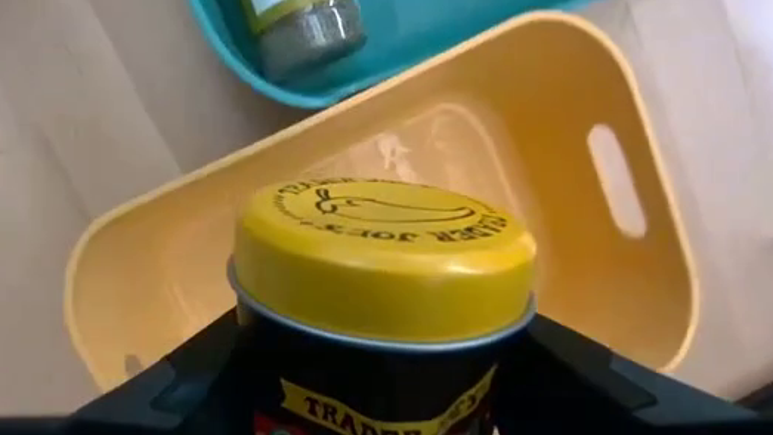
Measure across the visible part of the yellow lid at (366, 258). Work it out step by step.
Actual size ≈ 4.6 cm
Opposite edges: (235, 242), (531, 279)
Size in pixels = √((531 - 235)² + (279 - 242)²) = 298 px
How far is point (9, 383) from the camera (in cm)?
23.8
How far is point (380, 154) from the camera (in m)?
0.229
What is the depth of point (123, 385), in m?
0.065
